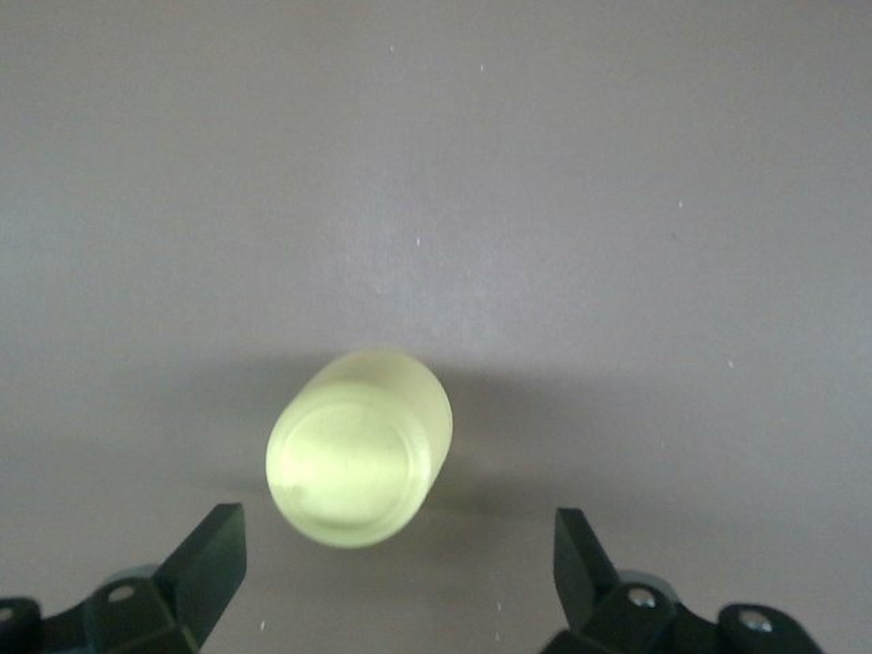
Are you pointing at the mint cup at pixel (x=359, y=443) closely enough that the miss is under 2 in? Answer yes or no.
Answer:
Yes
